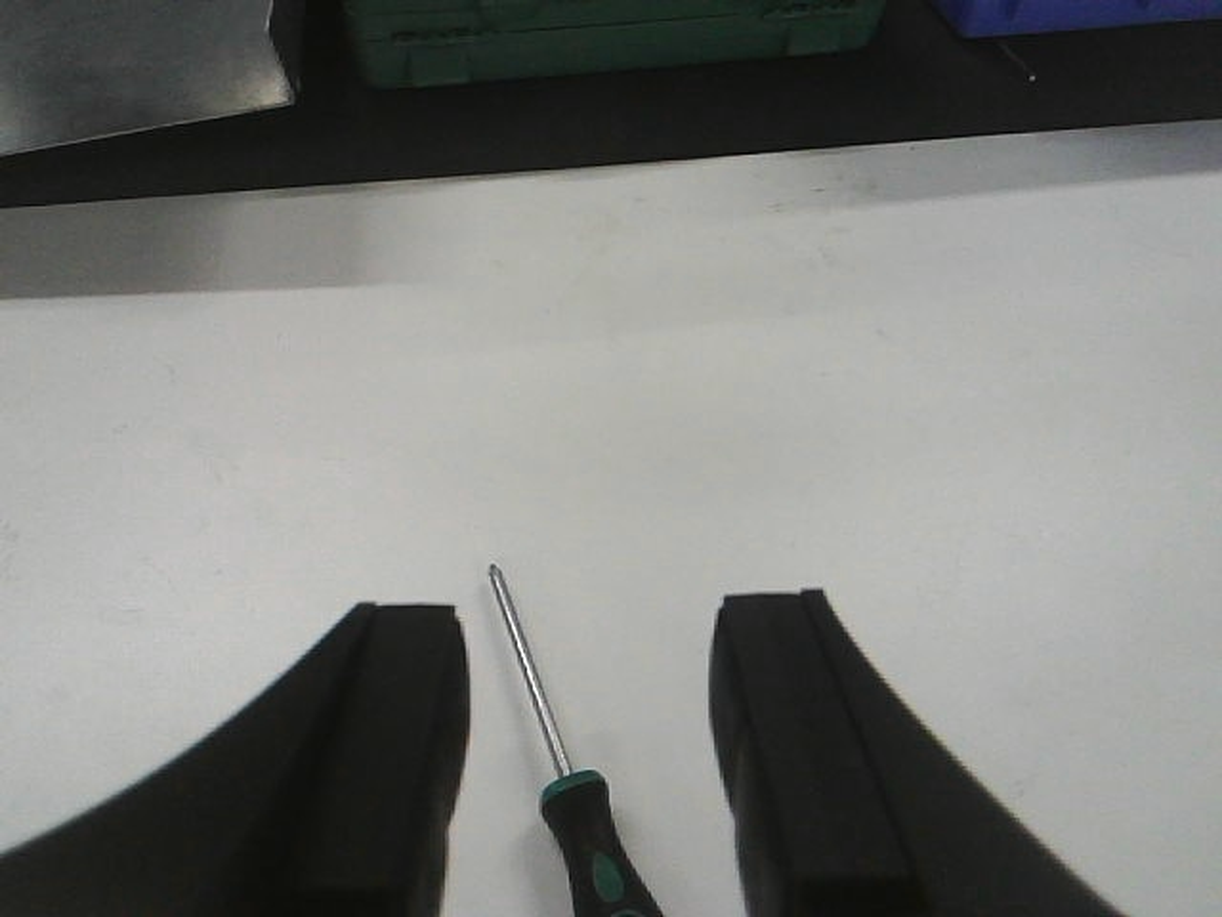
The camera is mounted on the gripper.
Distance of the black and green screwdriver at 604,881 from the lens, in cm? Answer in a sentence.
It's 30.8 centimetres away.
